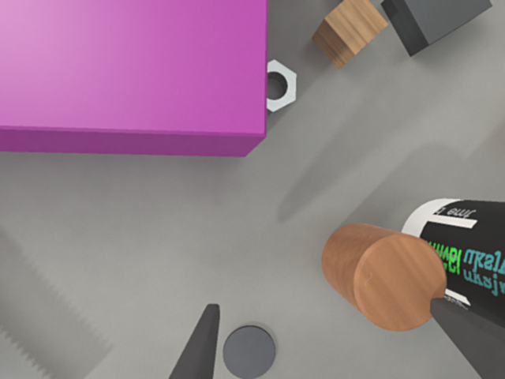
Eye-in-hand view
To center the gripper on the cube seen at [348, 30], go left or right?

right

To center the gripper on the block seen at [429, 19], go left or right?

right

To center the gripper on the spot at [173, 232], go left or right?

left

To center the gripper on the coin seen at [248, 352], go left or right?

left

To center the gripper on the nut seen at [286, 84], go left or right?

left

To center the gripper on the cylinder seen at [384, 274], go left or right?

right

